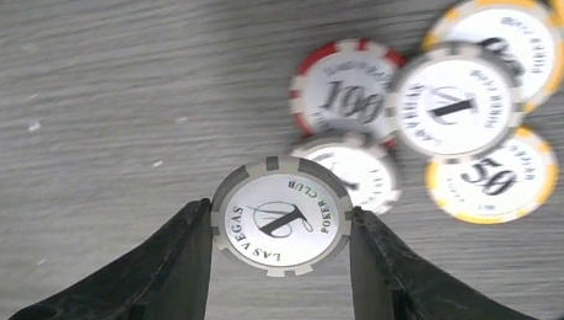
Find the distance between the spot at [345, 197] and the camera. Answer in millimeters.

139 mm

Depth estimate for the spot at [499, 203], please. Answer in millimeters.

177 mm

Which is farther out, the spot at [474, 196] or the spot at [478, 52]?

the spot at [474, 196]

Tell me by how much the spot at [530, 24] is farther from the camera than the spot at [390, 319]. Answer in millimeters.

63 mm

Tell me the distance from the viewpoint to the spot at [499, 78]. Answer in millimeters.

149 mm

The spot at [390, 319] to the spot at [345, 197], how far in millimeters?

61 mm

